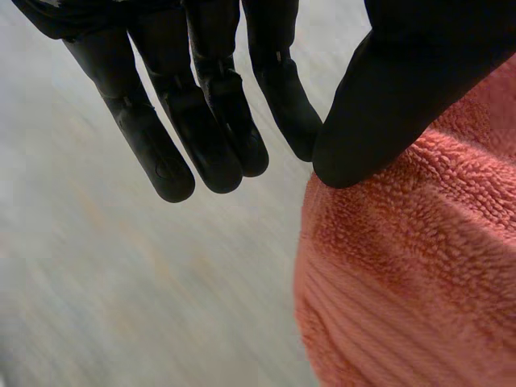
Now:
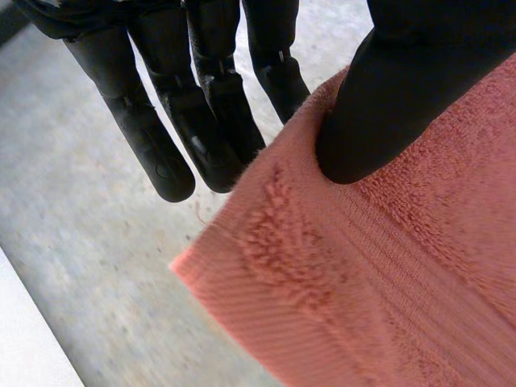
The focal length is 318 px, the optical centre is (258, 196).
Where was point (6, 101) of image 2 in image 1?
out of view
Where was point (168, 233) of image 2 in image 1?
[66, 111]
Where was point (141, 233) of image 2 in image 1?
[36, 104]
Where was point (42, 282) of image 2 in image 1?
out of view
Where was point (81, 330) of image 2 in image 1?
out of view
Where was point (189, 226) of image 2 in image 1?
[89, 110]
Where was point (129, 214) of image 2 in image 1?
[26, 81]
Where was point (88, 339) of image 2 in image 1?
out of view
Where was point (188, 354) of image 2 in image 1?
[57, 232]
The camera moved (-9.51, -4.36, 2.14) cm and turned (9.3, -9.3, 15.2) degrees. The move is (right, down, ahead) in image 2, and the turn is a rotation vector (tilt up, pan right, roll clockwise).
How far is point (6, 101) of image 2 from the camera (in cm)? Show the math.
In image 1: out of view, so can't triangulate
Depth by eye ≈ 84.0 cm
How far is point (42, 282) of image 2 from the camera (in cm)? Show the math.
In image 1: out of view, so can't triangulate
Depth by eye ≈ 66.3 cm
